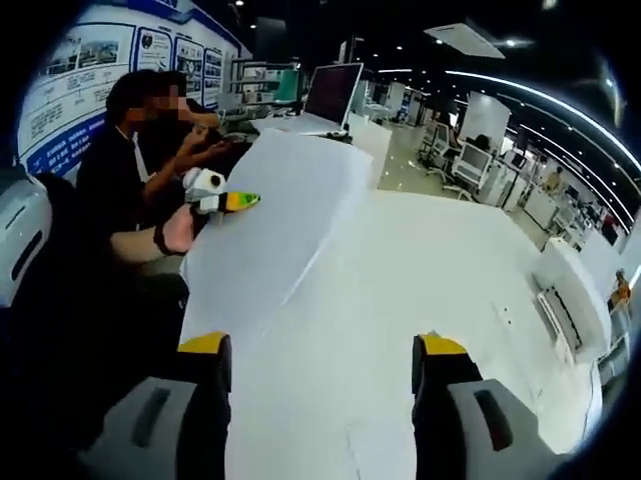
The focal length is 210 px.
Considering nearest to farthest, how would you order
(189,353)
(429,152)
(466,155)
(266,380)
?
(189,353), (266,380), (466,155), (429,152)

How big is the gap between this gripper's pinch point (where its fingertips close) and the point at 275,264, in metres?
0.140

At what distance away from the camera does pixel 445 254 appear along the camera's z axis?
1.411ft

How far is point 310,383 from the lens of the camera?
21.3cm

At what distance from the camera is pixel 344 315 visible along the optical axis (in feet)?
0.966

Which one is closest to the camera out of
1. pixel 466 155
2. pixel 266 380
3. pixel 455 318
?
pixel 266 380

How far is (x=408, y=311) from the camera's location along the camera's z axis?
308 millimetres

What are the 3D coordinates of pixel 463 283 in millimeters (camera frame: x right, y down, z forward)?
(299, 85, 365)

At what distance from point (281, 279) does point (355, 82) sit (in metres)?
0.596

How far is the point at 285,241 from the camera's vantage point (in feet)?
0.819

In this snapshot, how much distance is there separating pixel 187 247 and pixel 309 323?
0.802 ft

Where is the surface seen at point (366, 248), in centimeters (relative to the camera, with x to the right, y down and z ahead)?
(8.9, 1.1, 41.2)

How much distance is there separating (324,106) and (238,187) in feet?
1.815

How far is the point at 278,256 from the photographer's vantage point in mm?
248

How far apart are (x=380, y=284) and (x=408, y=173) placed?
330.3 cm

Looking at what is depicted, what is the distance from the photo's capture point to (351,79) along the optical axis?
19.67 inches

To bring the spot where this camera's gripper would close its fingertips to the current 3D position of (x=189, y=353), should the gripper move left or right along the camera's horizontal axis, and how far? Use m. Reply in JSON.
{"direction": "left", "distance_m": 0.074}

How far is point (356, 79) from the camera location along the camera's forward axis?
482 mm

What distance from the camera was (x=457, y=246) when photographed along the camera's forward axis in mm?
461

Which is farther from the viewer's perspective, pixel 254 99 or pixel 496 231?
pixel 254 99

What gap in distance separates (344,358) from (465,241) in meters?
0.467

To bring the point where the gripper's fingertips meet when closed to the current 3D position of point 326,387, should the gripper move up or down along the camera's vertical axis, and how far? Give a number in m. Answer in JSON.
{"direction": "down", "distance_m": 0.119}

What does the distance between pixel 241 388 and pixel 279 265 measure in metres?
0.162

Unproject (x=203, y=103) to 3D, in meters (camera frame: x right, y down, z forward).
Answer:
(-1.897, -2.263, 2.463)

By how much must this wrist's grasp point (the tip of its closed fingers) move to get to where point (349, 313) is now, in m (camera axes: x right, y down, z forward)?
(0.030, 0.049, 0.170)

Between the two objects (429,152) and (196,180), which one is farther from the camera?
(429,152)

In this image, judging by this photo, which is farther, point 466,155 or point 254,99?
point 254,99
